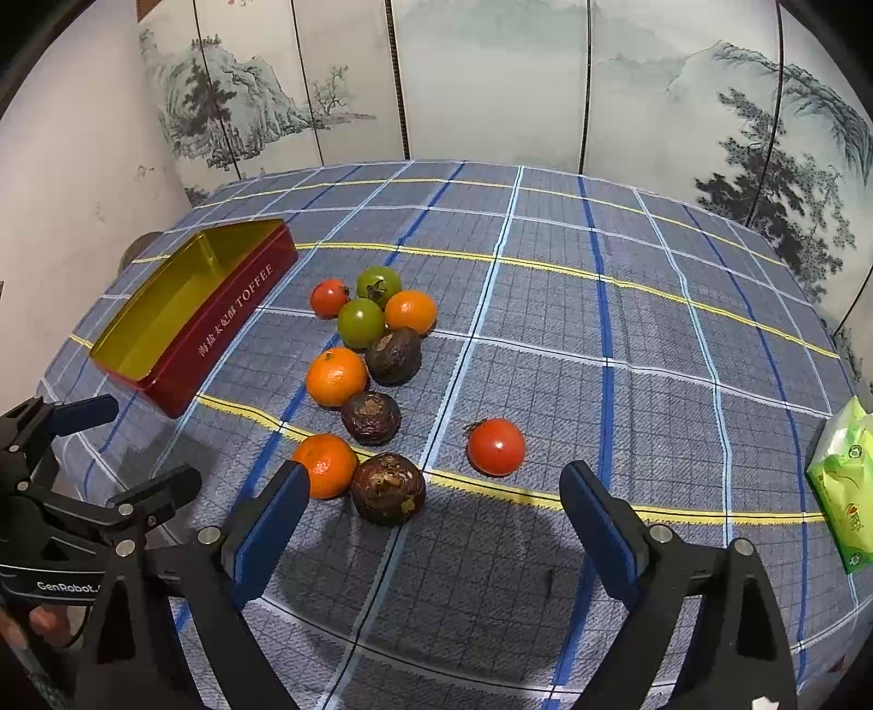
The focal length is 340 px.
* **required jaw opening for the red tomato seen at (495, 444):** 3.1 cm
